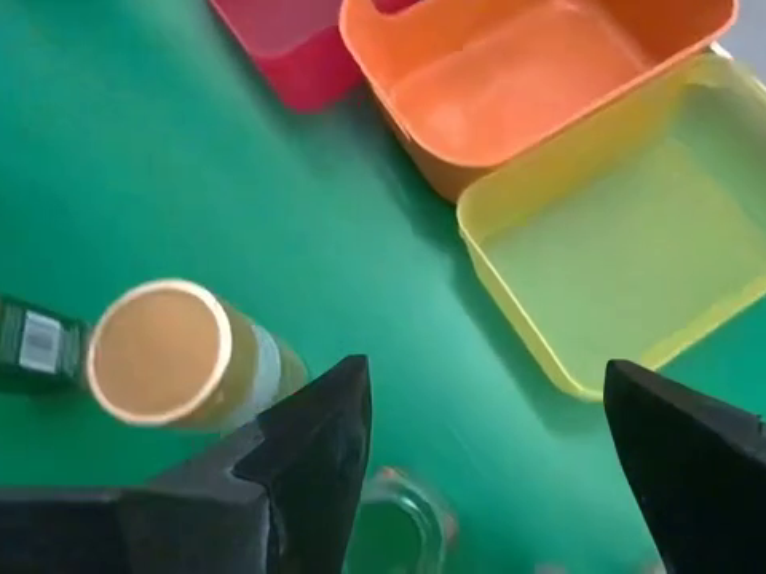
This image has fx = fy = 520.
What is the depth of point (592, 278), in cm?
31.8
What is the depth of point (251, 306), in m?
0.326
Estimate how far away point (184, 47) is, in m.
0.397
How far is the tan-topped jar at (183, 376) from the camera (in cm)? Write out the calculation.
Actual size ≈ 5.3 cm
Edge pixels: (150, 425), (232, 307)
Size in pixels = √((232 - 150)² + (425 - 307)²) = 144 px
Distance = focal length × actual size / size in pixels = 520 × 5.3 / 144 = 19.1 cm
